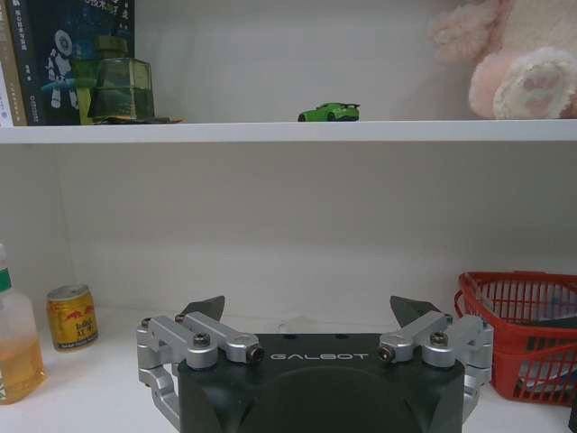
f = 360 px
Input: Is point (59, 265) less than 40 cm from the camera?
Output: No
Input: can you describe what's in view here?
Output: it's a white shelving unit with two levels, seen from above a black and silver gripper. the upper shelf holds some books, a greenish glass bottle, a small green toy car and part of a pink plush toy. below are a bottle of amber liquid, a yellow can and a red plastic basket.
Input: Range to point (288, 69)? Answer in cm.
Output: 55.7 cm
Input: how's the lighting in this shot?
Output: a bit dim, but fairly even
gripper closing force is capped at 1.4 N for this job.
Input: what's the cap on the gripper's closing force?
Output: the closing force is capped at 1.4 N.
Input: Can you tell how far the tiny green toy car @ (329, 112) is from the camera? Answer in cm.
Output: 41.3 cm
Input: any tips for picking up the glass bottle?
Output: grip it gently, it could break
